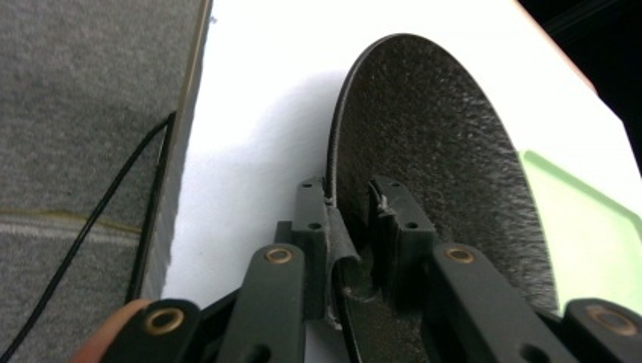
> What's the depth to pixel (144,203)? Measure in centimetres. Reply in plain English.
Approximately 68.1 centimeters.
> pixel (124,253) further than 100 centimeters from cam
nope
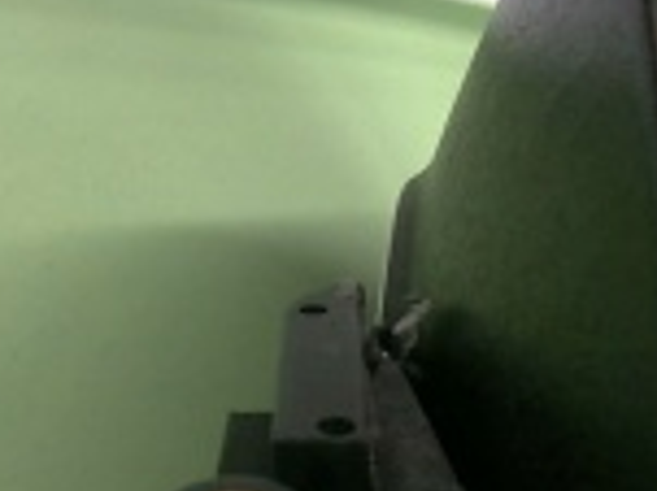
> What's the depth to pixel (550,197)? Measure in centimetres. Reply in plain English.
Approximately 8.6 centimeters.
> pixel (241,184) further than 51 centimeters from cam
nope
